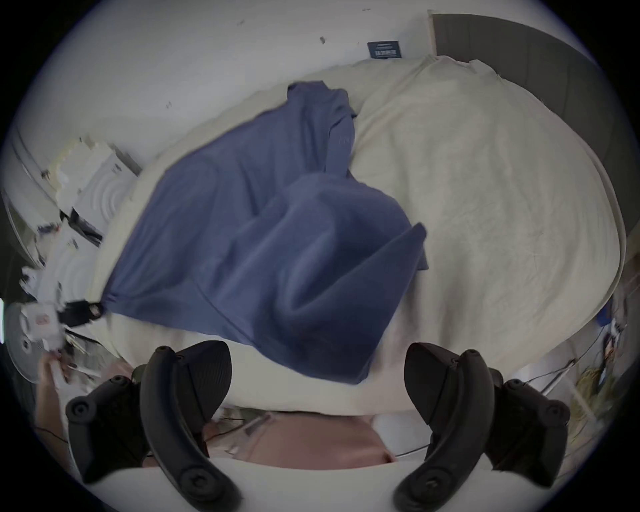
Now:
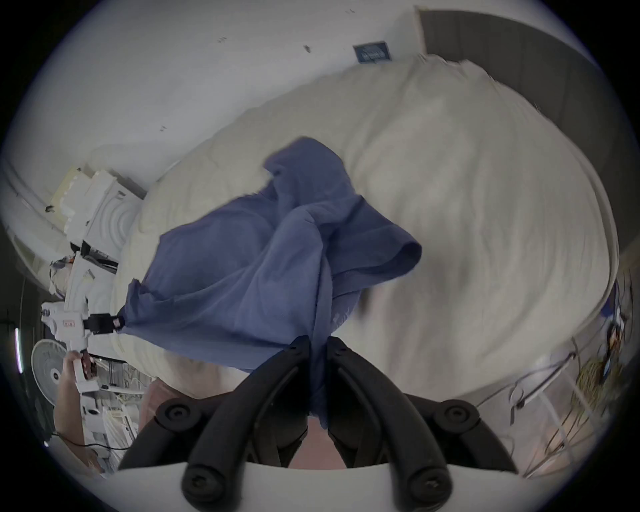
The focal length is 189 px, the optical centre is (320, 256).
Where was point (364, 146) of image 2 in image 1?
[387, 107]
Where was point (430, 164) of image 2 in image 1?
[455, 129]
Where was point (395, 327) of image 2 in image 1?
[447, 275]
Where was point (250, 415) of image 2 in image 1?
on the gripper
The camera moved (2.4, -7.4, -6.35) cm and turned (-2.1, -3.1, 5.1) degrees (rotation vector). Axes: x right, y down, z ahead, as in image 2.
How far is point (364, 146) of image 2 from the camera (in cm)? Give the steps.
In image 1: (387, 107)
Lens distortion: too large to triangulate
Depth ~ 28.4 cm
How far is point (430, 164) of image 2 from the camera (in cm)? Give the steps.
In image 1: (455, 129)
Lens distortion: too large to triangulate
Depth ~ 23.7 cm
